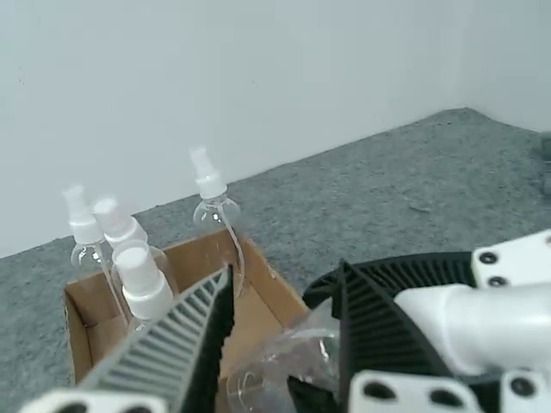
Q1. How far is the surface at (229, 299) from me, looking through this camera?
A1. About 4.8 in from the camera.

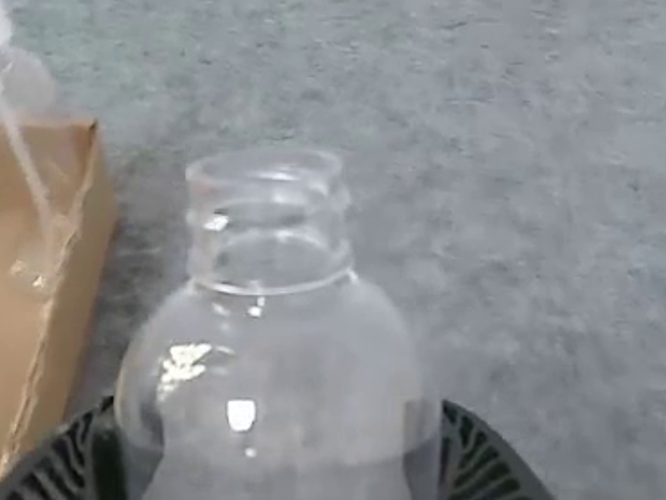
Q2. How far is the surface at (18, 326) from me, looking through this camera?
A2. About 14.1 in from the camera.

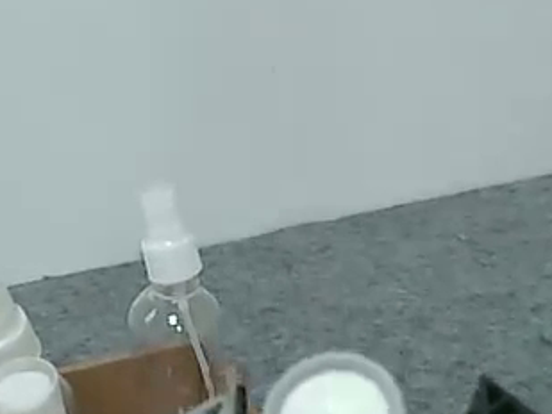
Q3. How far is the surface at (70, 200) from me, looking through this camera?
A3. About 25.3 in from the camera.

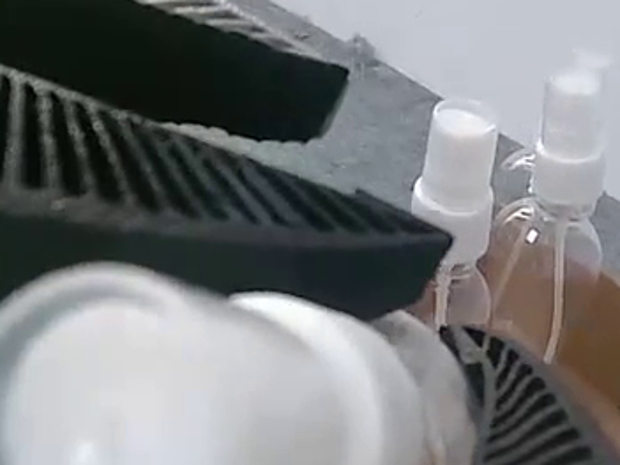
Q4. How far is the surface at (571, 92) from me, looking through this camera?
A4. About 10.2 in from the camera.

